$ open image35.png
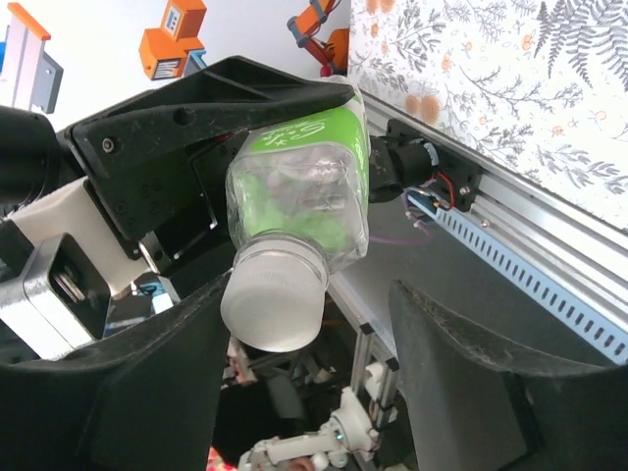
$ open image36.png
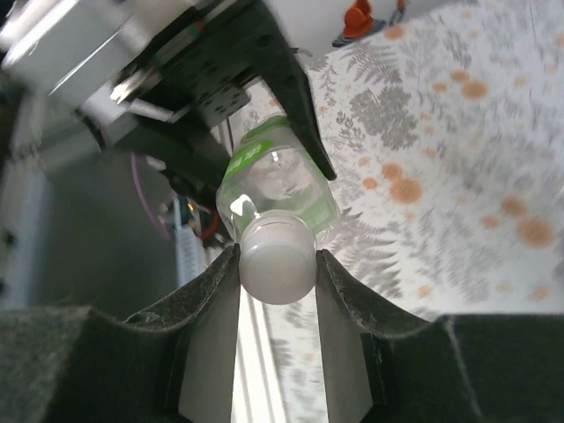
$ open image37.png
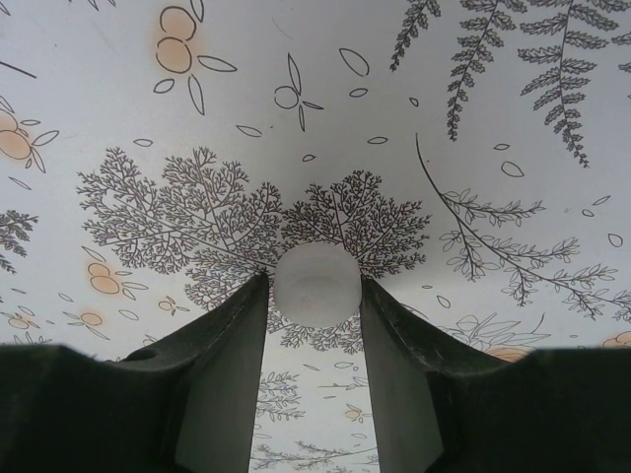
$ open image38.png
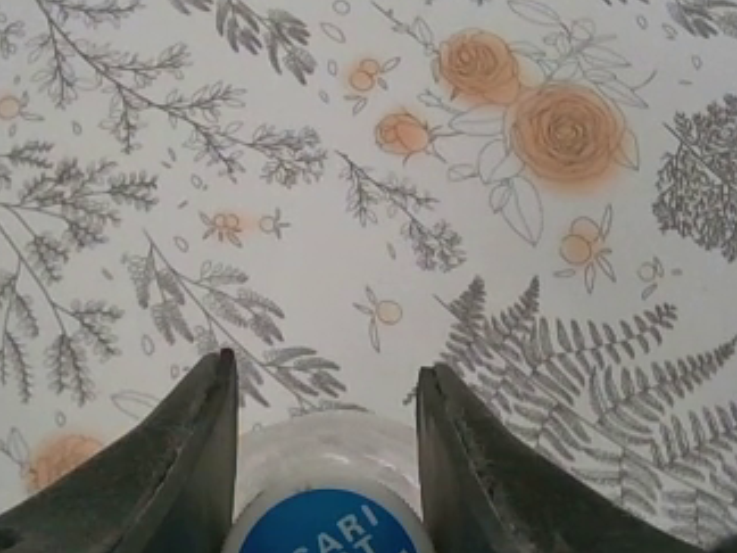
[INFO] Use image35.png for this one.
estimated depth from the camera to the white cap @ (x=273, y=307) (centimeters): 12
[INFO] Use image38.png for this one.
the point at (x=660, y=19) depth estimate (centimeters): 33
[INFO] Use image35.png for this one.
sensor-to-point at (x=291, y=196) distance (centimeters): 14
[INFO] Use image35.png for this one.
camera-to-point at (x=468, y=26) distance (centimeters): 45
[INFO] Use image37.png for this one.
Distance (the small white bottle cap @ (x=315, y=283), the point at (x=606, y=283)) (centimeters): 11
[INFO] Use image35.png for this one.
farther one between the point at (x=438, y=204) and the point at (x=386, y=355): point at (x=386, y=355)
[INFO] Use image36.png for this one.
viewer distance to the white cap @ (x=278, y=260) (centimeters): 13
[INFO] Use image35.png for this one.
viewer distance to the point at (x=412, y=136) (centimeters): 59
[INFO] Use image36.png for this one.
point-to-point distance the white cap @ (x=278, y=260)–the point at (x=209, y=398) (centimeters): 6
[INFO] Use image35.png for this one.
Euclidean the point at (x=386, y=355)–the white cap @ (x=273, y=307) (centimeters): 82
